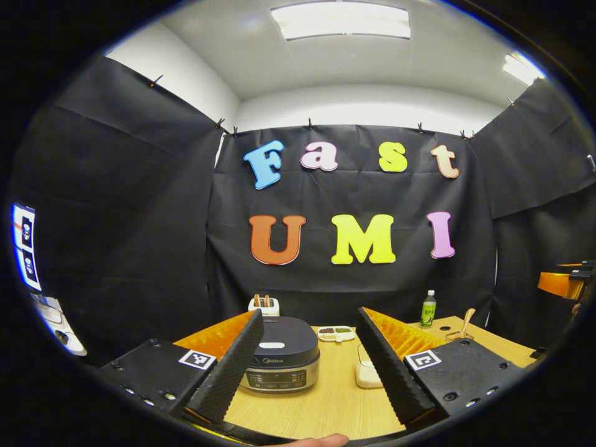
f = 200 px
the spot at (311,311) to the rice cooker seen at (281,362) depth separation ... 66.1 cm
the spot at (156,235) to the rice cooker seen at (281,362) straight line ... 84.7 cm
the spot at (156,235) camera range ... 77.2 cm
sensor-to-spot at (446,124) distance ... 125.5 cm
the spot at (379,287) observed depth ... 91.5 cm
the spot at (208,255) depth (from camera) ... 105.5 cm
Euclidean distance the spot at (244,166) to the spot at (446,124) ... 187.1 cm
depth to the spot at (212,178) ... 112.7 cm
